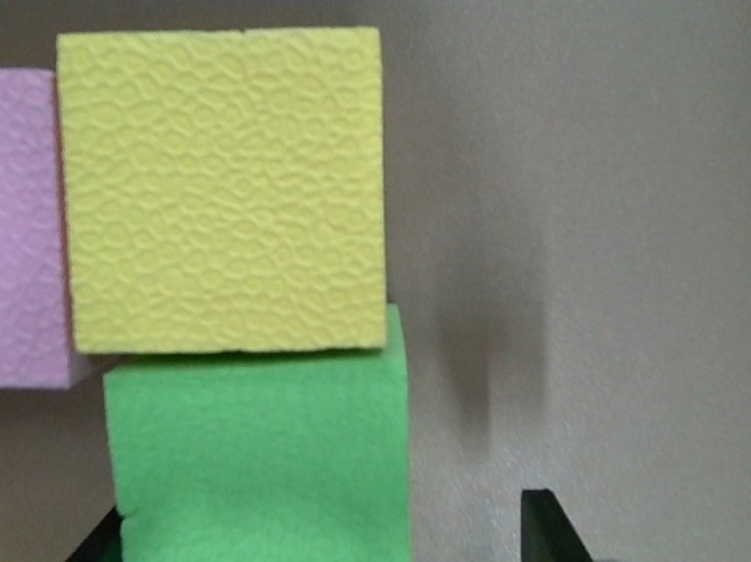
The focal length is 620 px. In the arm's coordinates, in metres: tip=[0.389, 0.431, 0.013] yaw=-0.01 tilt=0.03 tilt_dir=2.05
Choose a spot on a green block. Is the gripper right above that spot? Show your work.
Green block: at (261, 467)
Spot straight below the gripper: (340, 498)
Gap right in the image ~ -0.011 m
Gap up in the image ~ 0.027 m
Image right, in the arm's axes = (cos(yaw), sin(yaw)) = (cos(-0.01), sin(-0.01)) = (1.000, -0.010)
Image up, in the arm's axes = (-sin(yaw), cos(yaw)) = (0.010, 1.000)
Move = gap right * image right + gap up * image up = -0.011 * (1.000, -0.010) + 0.027 * (0.010, 1.000) = (-0.011, 0.027) m
Goal = tip + move = (0.389, 0.431) + (-0.011, 0.027) = (0.378, 0.458) m
Length of the move = sqrt((-0.011)**2 + 0.027**2) = 0.029 m
Lined up (within 0.02 m)? 0.029 >= 0.02, so no
